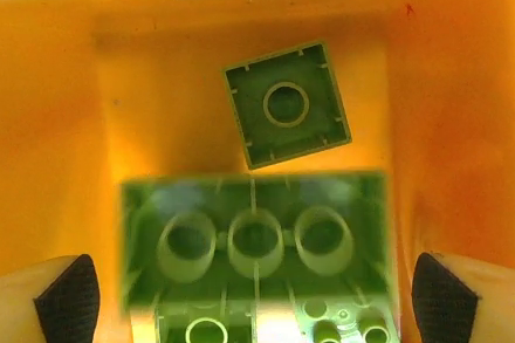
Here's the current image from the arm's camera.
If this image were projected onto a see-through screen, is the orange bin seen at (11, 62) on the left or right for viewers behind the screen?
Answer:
right
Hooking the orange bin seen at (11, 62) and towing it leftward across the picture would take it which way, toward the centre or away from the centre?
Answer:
away from the centre
